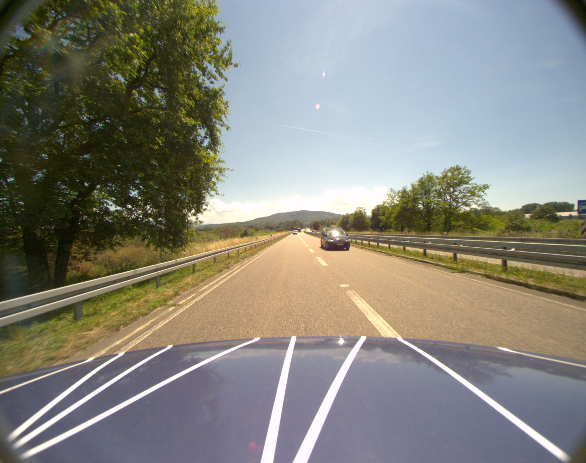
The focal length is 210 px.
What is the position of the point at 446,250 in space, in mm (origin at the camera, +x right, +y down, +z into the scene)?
(6379, 707, 8630)

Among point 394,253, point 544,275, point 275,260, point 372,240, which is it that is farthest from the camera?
point 372,240

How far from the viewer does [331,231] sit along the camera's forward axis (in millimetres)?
19851

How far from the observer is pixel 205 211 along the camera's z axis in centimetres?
1250

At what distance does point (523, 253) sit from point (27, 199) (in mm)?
13821

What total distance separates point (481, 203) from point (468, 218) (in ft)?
21.1

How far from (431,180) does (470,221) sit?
1040 centimetres

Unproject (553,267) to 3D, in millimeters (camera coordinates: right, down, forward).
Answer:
(6395, 834, 5082)

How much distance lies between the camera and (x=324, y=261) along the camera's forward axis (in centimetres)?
1101

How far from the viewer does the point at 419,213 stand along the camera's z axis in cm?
4073

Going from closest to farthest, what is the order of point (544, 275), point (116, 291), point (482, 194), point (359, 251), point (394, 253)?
point (116, 291) < point (544, 275) < point (394, 253) < point (359, 251) < point (482, 194)

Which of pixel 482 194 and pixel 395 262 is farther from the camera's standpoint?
pixel 482 194

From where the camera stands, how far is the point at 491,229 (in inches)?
1338

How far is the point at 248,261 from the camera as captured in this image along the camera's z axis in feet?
38.4

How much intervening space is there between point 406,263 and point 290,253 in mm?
7605

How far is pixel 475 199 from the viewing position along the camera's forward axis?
37.6 meters

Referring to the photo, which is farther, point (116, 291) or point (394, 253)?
point (394, 253)

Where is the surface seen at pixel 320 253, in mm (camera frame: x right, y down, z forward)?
(1930, 1414, 15110)

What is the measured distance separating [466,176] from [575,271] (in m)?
43.5

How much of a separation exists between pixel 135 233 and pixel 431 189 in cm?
4960

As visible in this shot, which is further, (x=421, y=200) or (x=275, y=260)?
(x=421, y=200)

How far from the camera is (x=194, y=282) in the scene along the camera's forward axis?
6.54 m

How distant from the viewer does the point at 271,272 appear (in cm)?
839
